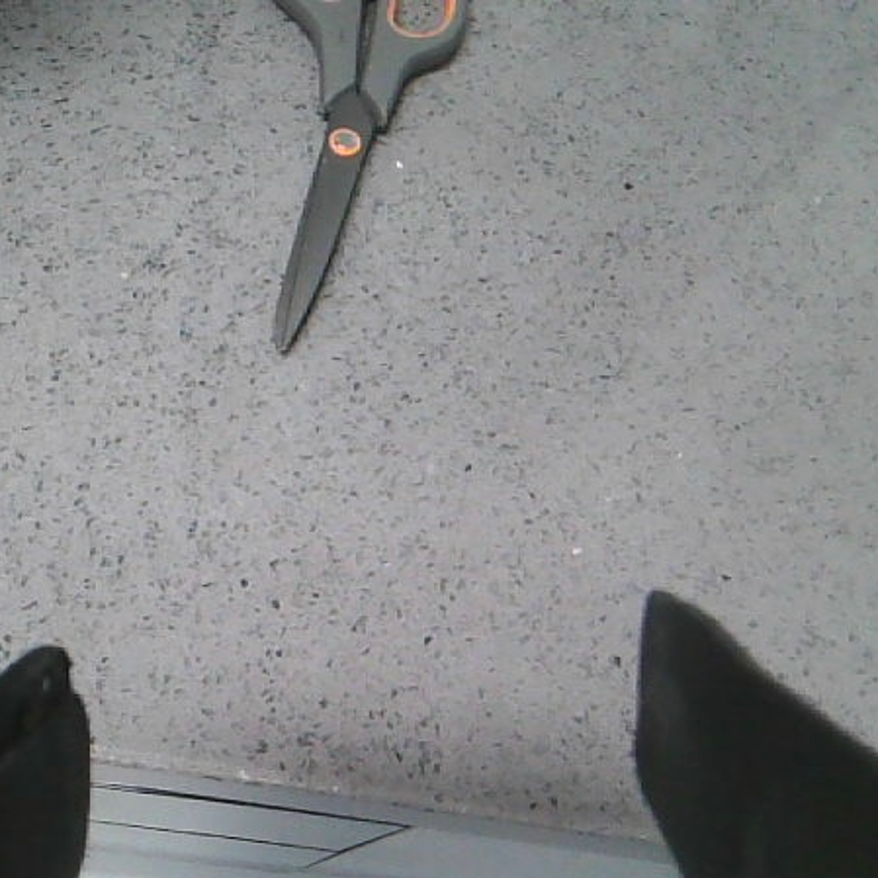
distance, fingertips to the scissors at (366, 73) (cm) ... 27.2
